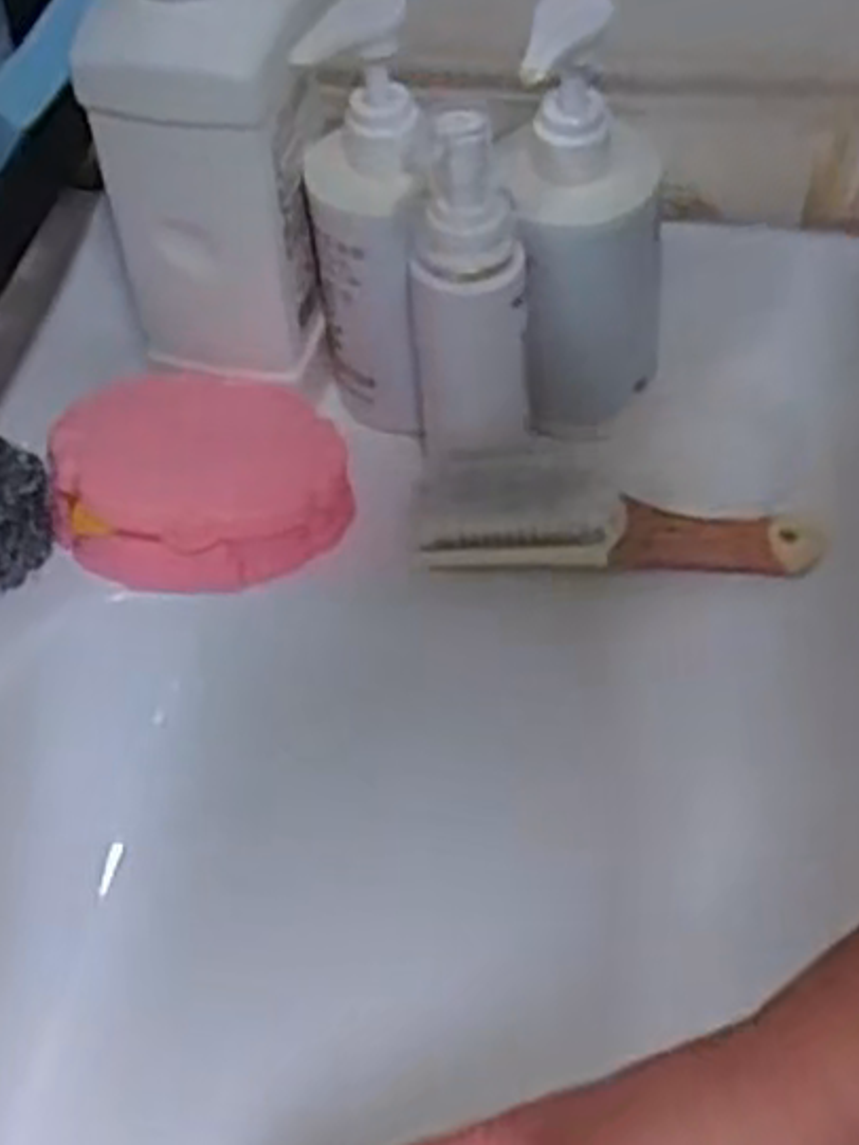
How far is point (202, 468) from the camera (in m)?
0.624
